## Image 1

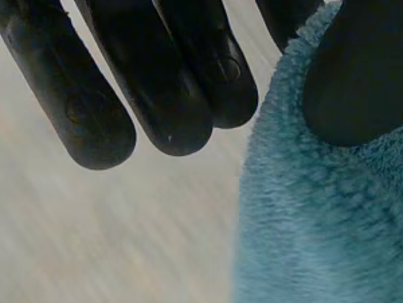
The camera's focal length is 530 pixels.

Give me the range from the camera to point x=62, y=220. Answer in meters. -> 0.597 m
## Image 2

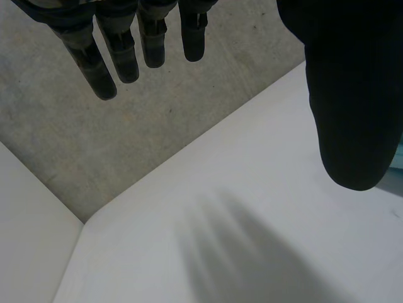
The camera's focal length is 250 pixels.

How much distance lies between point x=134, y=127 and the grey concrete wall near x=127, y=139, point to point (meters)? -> 0.038 m
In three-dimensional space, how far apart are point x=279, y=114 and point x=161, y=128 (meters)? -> 0.300 m
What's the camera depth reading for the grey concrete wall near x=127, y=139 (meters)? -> 0.633 m
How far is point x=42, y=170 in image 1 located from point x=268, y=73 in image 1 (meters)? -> 0.282 m
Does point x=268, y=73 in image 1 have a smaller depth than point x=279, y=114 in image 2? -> nope
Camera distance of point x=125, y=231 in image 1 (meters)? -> 0.602 m
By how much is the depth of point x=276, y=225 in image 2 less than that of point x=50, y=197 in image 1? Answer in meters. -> 0.321 m
